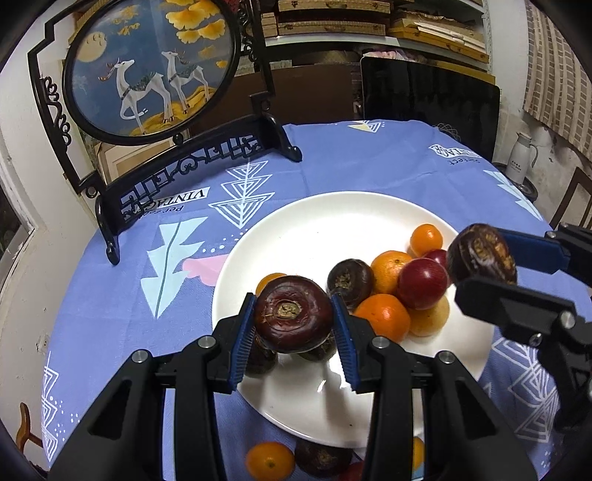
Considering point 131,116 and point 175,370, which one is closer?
point 175,370

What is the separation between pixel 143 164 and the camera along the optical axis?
1.009ft

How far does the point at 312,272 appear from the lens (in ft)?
0.738

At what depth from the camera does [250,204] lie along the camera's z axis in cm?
32.6

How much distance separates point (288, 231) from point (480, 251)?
0.657 feet

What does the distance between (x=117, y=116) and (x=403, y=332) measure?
44.7 centimetres

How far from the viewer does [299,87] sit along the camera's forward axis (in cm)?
89.5

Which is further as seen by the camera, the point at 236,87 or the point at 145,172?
the point at 236,87

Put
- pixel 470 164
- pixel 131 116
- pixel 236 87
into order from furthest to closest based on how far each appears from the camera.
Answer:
pixel 236 87
pixel 470 164
pixel 131 116

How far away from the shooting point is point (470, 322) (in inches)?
5.88

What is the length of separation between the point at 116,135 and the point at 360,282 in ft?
1.286

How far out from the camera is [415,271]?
0.138 m

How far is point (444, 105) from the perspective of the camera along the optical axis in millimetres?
839

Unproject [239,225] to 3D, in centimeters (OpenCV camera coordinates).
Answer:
(-7.2, -2.4, 30.0)

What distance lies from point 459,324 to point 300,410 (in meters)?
0.156

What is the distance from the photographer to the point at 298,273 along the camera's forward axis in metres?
0.225

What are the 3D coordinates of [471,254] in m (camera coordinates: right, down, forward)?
(0.069, 0.004, 0.068)

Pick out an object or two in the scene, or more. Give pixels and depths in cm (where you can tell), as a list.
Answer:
- white plate (315, 218): 26.0 cm
- water chestnut (294, 318)
- blue tablecloth (333, 155): 40.7 cm
